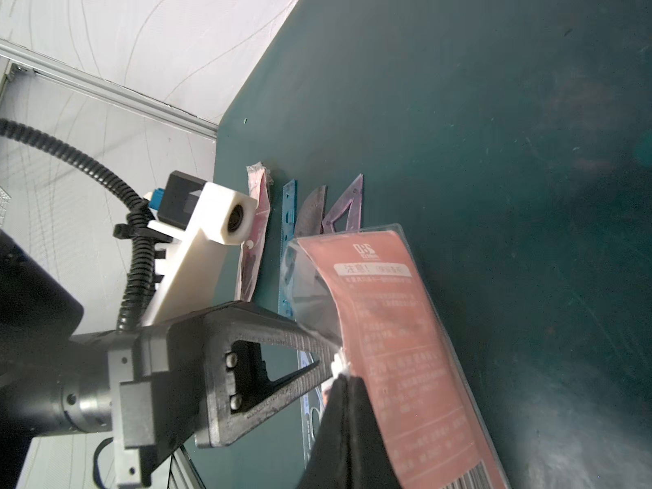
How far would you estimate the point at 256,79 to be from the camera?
1.806 feet

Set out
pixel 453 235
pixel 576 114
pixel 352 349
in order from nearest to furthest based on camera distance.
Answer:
pixel 352 349, pixel 576 114, pixel 453 235

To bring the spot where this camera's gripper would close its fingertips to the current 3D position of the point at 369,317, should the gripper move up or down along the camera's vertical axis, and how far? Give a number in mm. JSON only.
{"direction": "up", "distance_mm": 21}

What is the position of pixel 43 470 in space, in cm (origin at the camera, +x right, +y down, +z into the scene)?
(-50.1, 37.4, 52.0)

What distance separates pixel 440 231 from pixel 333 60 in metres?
0.254

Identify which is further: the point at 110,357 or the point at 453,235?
the point at 453,235

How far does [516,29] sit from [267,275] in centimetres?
33.1

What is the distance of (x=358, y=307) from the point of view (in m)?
0.117

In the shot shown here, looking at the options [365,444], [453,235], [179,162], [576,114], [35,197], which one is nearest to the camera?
[365,444]

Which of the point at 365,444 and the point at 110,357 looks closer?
the point at 365,444

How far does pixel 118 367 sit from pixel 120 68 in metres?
0.685

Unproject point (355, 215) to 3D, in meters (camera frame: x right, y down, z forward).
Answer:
(0.028, -0.025, 0.250)

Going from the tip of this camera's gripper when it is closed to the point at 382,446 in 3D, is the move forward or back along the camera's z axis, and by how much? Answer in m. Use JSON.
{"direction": "back", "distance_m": 0.032}

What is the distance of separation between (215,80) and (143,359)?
0.646 metres

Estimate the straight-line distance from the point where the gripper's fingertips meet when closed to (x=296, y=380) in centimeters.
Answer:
6.4

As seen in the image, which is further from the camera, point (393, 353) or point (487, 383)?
point (487, 383)

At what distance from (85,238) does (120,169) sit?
15.8 centimetres

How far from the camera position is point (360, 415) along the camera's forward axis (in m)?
0.073

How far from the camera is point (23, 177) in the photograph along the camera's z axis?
1.784ft

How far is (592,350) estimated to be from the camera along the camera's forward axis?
4.45 inches

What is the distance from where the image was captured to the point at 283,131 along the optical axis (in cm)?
40.9

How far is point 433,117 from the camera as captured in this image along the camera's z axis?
198mm

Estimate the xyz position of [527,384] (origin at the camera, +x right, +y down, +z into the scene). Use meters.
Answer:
(0.099, 0.064, 0.130)

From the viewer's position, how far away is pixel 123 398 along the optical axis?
12.6cm

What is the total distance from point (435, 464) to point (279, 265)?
0.912 feet

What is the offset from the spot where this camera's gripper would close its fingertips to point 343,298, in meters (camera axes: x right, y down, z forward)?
(0.002, -0.027, 0.023)

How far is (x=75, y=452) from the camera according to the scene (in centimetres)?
54.5
